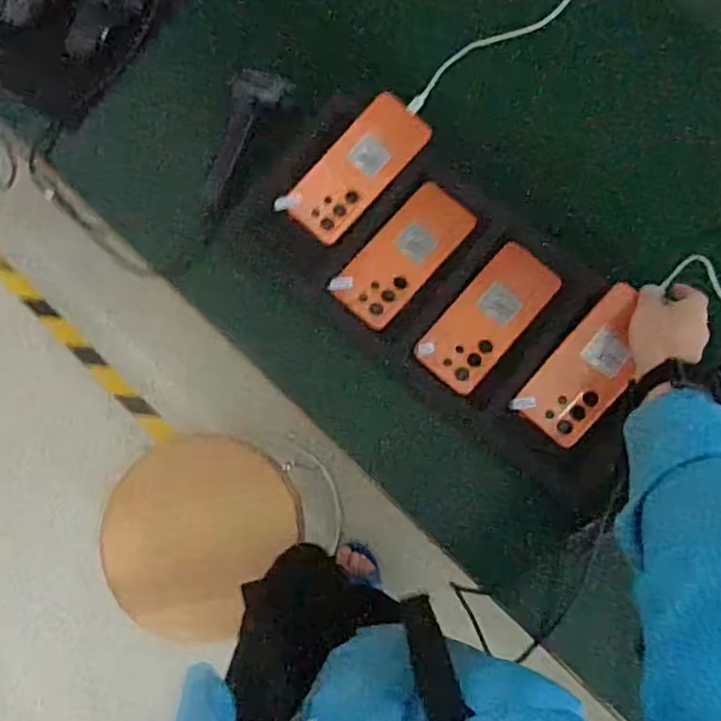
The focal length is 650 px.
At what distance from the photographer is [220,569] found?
95.3 centimetres

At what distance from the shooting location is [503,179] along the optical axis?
2.325 feet

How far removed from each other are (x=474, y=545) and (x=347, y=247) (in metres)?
0.350

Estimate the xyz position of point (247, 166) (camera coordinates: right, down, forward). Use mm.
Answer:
(-128, -218, 726)

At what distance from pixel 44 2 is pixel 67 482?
956 millimetres

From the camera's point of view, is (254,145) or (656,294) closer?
(656,294)

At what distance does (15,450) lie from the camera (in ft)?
4.620

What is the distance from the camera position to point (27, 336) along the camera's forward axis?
143.9 centimetres

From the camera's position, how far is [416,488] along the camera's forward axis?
2.288 ft

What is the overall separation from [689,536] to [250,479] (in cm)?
68.2

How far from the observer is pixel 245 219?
0.730 metres

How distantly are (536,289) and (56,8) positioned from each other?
65.0cm

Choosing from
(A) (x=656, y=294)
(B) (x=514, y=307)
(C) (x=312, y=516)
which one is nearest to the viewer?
(A) (x=656, y=294)

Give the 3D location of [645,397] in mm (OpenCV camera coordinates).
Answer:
(234, 31, 532)

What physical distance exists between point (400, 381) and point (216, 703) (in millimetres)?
353

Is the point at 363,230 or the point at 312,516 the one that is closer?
the point at 363,230

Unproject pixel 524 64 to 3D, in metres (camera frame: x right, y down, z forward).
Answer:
(0.175, -0.317, 0.691)

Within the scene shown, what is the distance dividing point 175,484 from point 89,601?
52.3cm

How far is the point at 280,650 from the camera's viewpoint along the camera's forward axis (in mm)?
700

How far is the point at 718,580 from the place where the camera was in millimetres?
385

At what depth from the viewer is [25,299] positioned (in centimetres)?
144.1

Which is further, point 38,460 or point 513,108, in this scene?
point 38,460

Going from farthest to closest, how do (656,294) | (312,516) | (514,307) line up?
(312,516) > (514,307) > (656,294)
